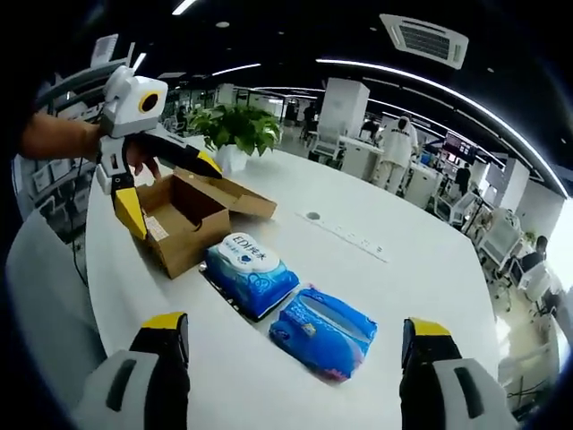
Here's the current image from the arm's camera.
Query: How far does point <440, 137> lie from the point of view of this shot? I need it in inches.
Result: 166.6 in
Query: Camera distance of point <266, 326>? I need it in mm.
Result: 262 mm
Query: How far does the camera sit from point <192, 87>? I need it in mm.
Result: 4316 mm
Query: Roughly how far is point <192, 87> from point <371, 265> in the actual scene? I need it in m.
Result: 7.362 m
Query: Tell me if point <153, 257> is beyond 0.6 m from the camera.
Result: no
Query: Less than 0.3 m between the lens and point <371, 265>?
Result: no
